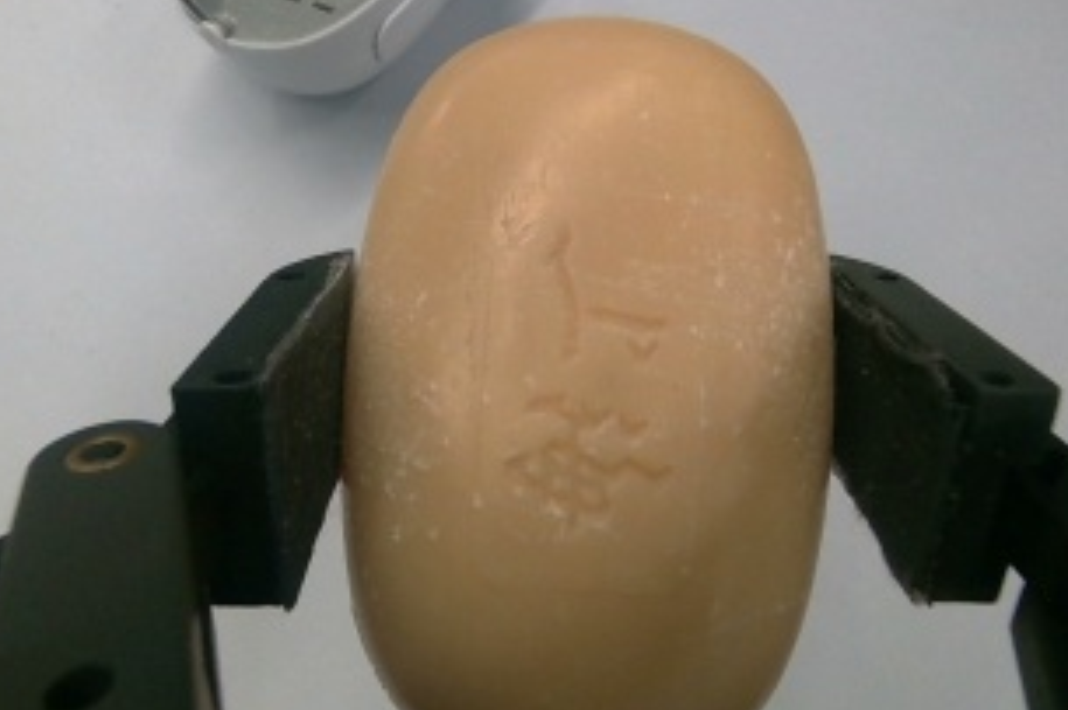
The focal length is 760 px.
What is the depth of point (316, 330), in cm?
8.7
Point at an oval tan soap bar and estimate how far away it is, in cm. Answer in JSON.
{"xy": [590, 351], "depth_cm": 8.1}
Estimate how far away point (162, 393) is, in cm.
24.3
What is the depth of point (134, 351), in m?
0.248
